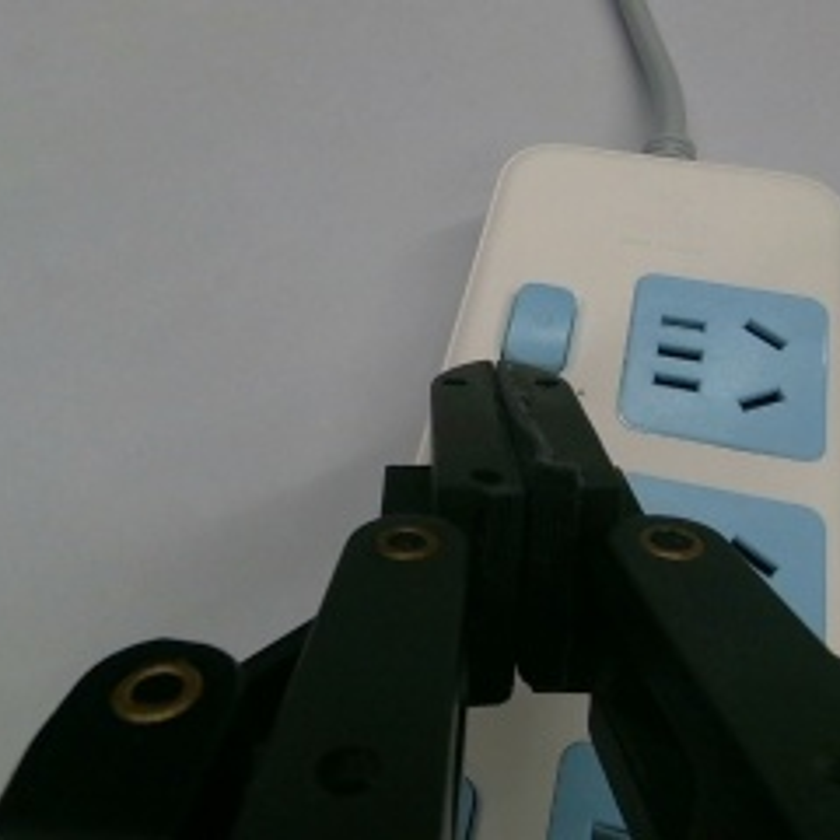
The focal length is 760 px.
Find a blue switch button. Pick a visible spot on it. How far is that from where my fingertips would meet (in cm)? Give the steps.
Where the fingertips would meet: pixel (509, 433), depth ≈ 11.2 cm
Blue switch button: pixel (540, 320), depth ≈ 13.8 cm
Forward = object depth − fingertip depth = 13.8 − 11.2 = 2.6 cm
Right of the fingertips ≈ 0.8 cm
Down from the fingertips ≈ -2.0 cm
Total distance = √(forward² + right² + down²) = √(2.6² + 0.8² + (-2.0)²) = 3.4 cm
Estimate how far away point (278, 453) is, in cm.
16.5
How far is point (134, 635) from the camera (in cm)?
14.8
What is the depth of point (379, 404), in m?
0.17
